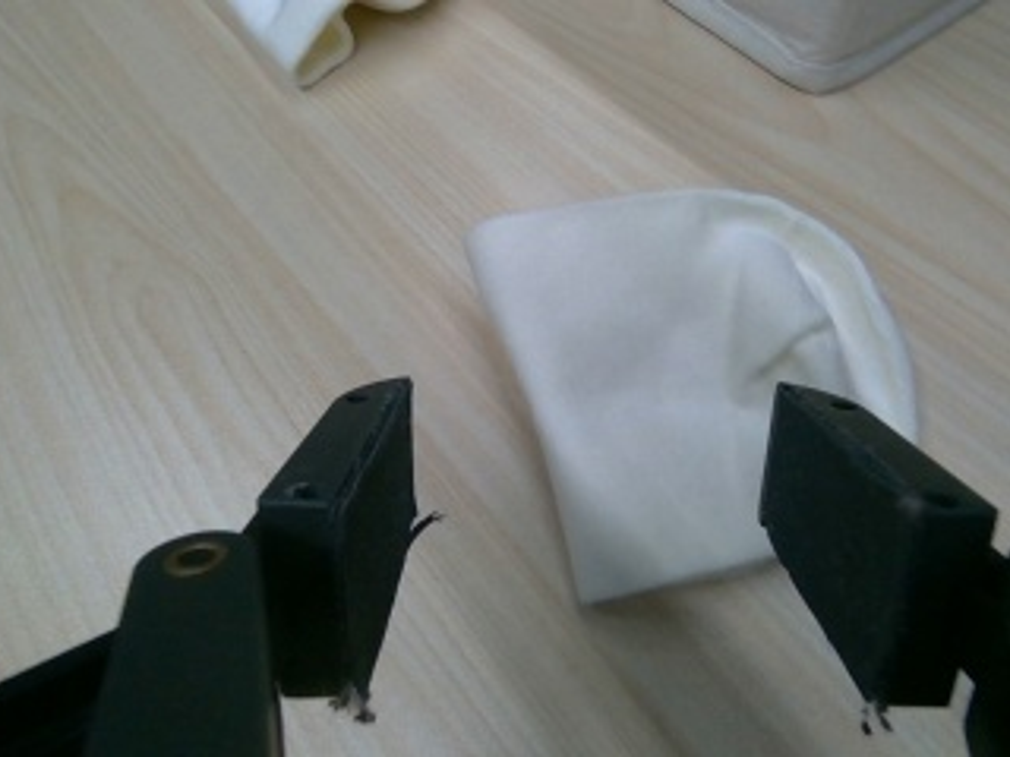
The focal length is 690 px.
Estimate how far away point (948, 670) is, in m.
0.070
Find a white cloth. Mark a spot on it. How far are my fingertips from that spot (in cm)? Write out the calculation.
Where the fingertips would meet: pixel (577, 418), depth ≈ 11.2 cm
White cloth: pixel (680, 298), depth ≈ 15.1 cm
Ahead = object depth - fingertip depth = 15.1 - 11.2 = 3.9 cm
Right of the fingertips ≈ 2.6 cm
Down from the fingertips ≈ -2.4 cm
Total distance = sqrt(ahead^2 + right^2 + down^2) = sqrt(3.9^2 + 2.6^2 + (-2.4)^2) = 5.3 cm
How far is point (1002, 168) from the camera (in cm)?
17.4
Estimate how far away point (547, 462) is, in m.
0.147
